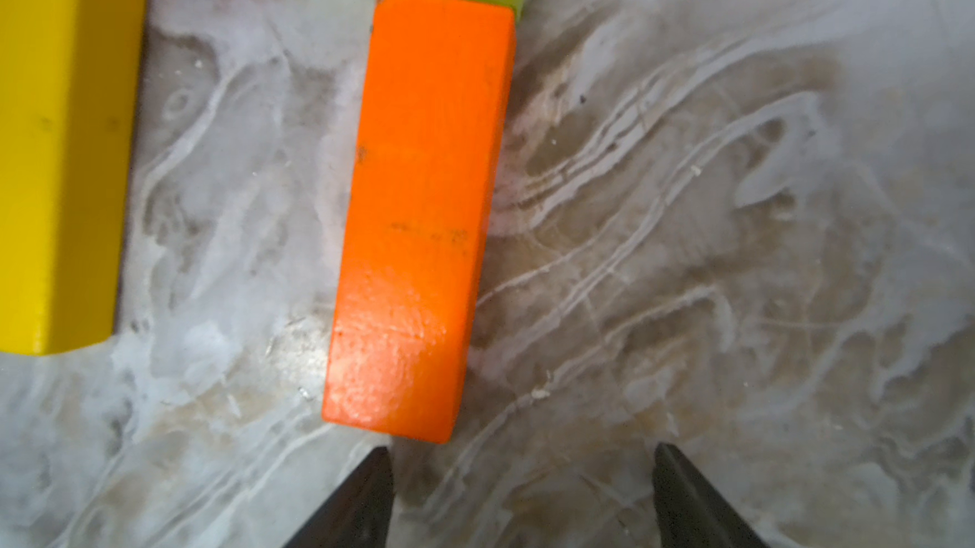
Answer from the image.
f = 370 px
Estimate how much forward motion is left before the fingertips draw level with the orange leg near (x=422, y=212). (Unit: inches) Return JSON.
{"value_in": 0.5}

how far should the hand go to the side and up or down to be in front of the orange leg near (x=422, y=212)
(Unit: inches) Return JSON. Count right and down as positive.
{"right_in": -0.9, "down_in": -2.3}

